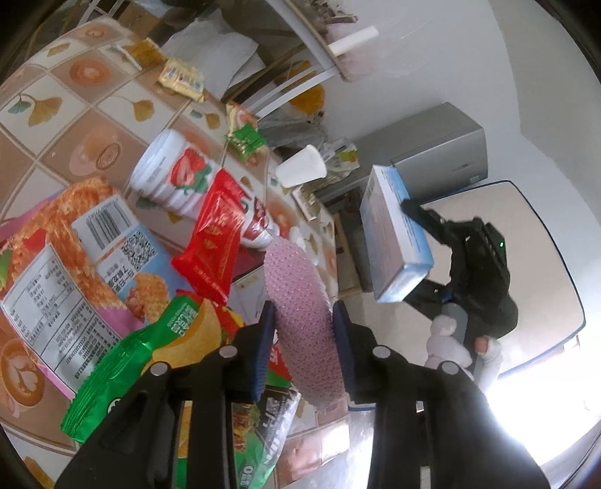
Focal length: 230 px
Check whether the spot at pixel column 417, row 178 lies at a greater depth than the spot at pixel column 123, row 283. yes
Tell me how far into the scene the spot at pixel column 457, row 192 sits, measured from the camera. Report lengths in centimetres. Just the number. 159.7
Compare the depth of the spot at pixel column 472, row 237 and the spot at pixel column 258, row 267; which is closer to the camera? spot at pixel column 472, row 237
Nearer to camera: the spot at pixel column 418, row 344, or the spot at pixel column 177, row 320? spot at pixel column 177, row 320
